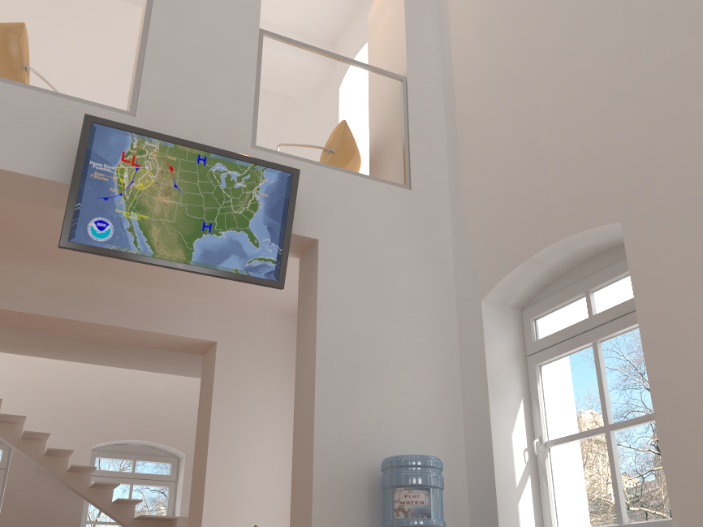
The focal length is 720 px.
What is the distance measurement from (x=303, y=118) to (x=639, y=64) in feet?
7.78

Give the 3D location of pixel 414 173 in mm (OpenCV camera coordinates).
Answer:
(493, -706, 5662)

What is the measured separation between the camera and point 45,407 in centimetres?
975

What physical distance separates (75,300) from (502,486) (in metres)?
4.15

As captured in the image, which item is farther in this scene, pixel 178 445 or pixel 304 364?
pixel 178 445

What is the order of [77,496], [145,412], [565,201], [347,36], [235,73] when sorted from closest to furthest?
[565,201], [235,73], [347,36], [77,496], [145,412]

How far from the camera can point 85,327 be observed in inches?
262

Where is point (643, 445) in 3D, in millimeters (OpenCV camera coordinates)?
(2503, 1560, 6197)

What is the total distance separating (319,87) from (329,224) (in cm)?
120

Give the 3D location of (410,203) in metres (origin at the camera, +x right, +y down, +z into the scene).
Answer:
(0.45, -0.46, 5.52)

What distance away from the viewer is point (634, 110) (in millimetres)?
4072

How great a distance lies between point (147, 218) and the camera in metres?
4.36

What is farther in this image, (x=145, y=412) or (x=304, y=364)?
(x=145, y=412)

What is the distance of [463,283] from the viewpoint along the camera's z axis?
5310 millimetres

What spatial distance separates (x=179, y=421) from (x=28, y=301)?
4.60 meters

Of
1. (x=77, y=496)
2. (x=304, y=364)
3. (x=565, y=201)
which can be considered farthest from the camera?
(x=77, y=496)

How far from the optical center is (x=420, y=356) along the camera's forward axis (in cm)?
502

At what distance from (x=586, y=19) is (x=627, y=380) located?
3.36 m

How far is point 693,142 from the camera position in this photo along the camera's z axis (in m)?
3.65

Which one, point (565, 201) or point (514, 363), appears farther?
point (514, 363)

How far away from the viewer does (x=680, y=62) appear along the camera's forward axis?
12.6 ft

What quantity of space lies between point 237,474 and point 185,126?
3.35 meters

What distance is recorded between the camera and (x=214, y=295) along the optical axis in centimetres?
700
